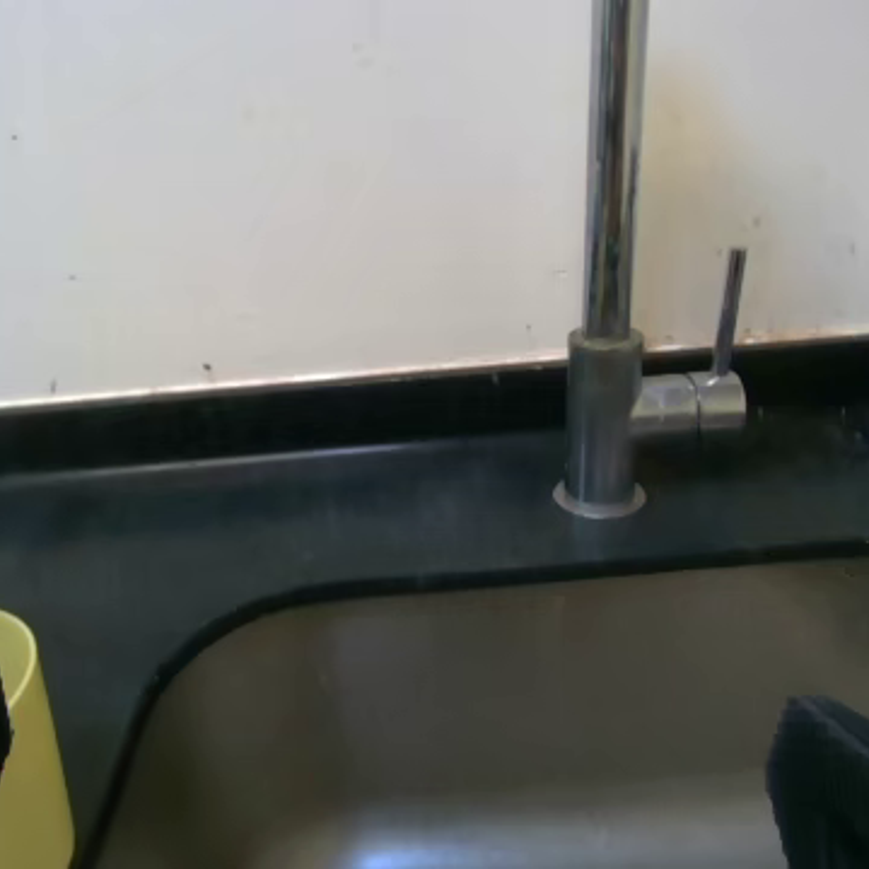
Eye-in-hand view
1. Which way should someone move the faucet so it appears centred left-to-right in the photo, with the camera unchanged?
(A) right (B) left
B
2. Is 5 in of forward travel too little to carry the fingertips to the point where they line up with the faucet?
(A) Yes (B) No
A
